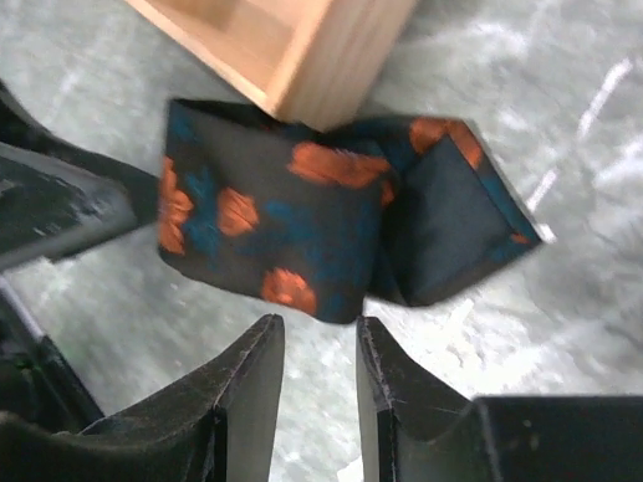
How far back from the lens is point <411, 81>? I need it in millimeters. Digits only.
224

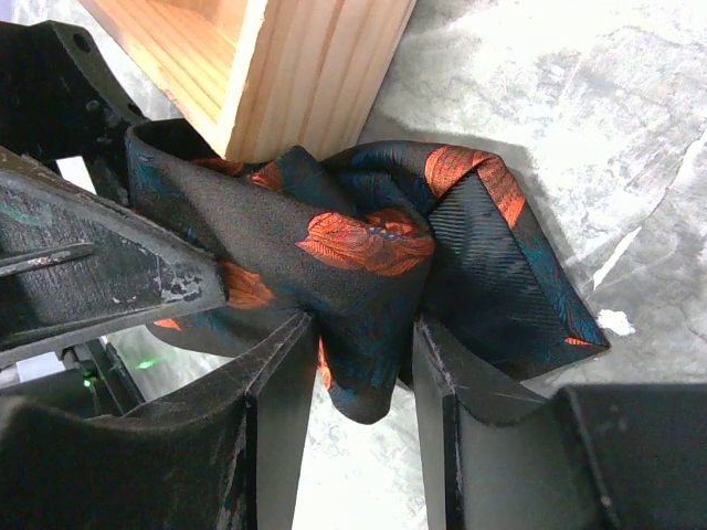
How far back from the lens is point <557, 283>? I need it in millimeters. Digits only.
117

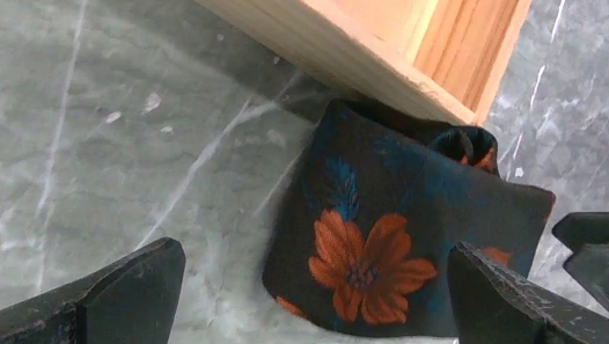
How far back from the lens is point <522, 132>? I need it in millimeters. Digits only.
276

